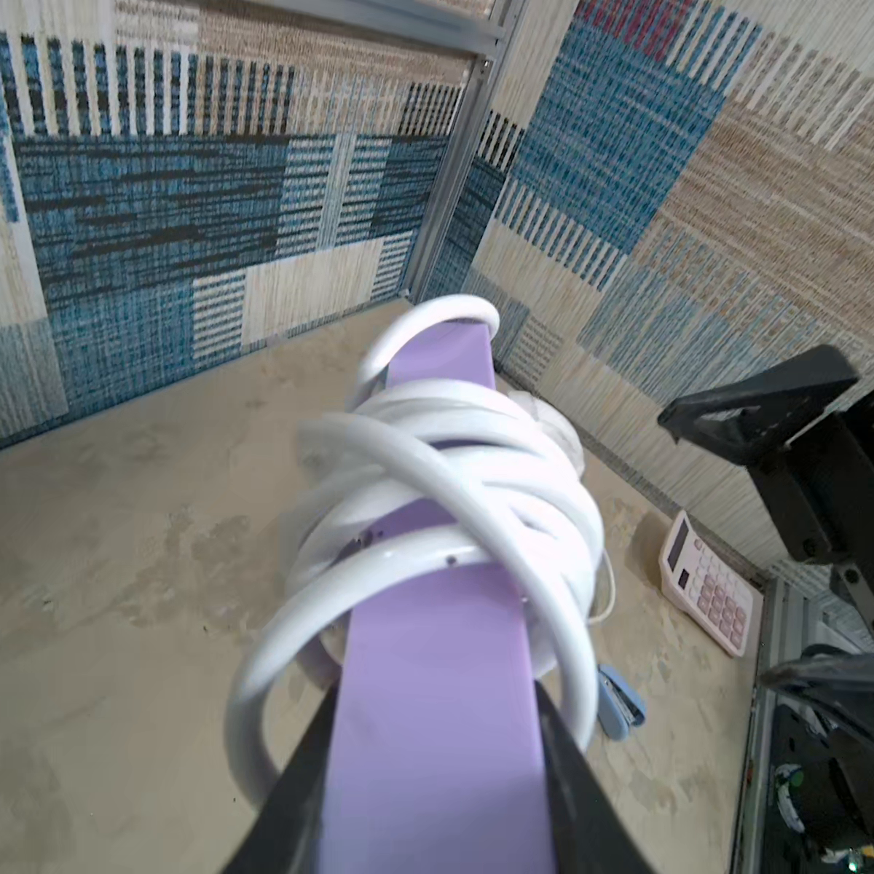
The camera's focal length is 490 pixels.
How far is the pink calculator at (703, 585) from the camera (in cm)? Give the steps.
Actual span ≈ 14.9 cm
Opposite edges: (664, 542), (748, 634)
Apparent span = sqrt((748 - 664)^2 + (634 - 542)^2) = 125 px
Depth = focal length * actual span / apparent span = 490 * 14.9 / 125 = 58.4 cm
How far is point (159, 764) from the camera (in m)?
0.341
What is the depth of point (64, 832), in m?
0.304
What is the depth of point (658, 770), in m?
0.467
